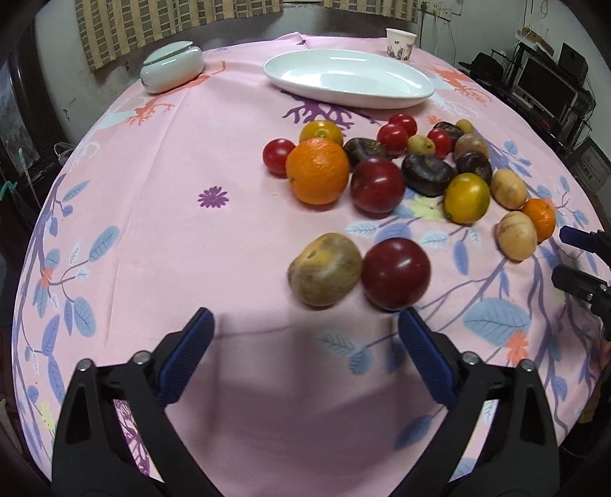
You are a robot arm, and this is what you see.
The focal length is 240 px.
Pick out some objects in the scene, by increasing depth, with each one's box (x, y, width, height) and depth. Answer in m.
1. dark red round fruit: [361, 238, 70, 74], 0.106 m
2. brown potato: [288, 233, 74, 74], 0.109 m
3. orange fruit: [286, 138, 64, 67], 0.141 m
4. dark red round fruit: [350, 157, 55, 57], 0.142 m
5. orange fruit: [299, 120, 44, 26], 0.167 m
6. red cherry tomato: [262, 138, 33, 37], 0.171 m
7. brown potato: [454, 134, 36, 26], 0.172 m
8. dark red round fruit: [377, 124, 32, 32], 0.185 m
9. dark red round fruit: [427, 128, 26, 31], 0.188 m
10. red cherry tomato: [389, 113, 28, 25], 0.201 m
11. white ceramic jar: [140, 41, 64, 53], 0.285 m
12. white oval plate: [263, 49, 172, 60], 0.295 m

